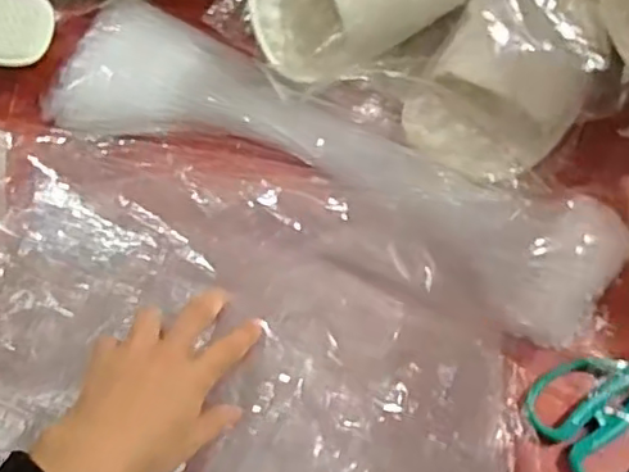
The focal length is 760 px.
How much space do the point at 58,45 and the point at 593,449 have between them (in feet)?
1.592

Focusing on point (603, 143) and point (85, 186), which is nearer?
point (85, 186)

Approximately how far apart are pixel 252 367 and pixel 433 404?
0.402 feet

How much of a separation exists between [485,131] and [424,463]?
0.245m

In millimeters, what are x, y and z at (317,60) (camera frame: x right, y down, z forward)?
(-1, -131, 594)

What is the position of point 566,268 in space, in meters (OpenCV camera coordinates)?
(0.165, 0.024, 0.547)

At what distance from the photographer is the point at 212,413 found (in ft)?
1.553

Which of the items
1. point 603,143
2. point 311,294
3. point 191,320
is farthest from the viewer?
point 603,143

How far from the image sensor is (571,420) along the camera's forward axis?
0.536 meters

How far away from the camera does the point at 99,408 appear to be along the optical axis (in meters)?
0.421

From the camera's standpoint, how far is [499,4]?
0.541 meters

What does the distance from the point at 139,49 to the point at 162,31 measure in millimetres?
26

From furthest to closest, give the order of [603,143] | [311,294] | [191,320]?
[603,143]
[311,294]
[191,320]

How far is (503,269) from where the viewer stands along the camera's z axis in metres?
0.551

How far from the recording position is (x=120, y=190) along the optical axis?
52.6cm

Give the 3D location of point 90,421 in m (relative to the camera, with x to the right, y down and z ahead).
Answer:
(-0.127, 0.106, 0.413)

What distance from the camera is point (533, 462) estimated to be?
1.712 feet

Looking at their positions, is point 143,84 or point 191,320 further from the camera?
point 143,84

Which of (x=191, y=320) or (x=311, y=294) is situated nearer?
(x=191, y=320)

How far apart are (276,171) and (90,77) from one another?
0.536 feet

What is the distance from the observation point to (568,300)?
0.543 metres

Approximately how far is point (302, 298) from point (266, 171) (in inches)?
3.86

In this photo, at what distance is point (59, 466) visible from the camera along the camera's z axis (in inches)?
14.87
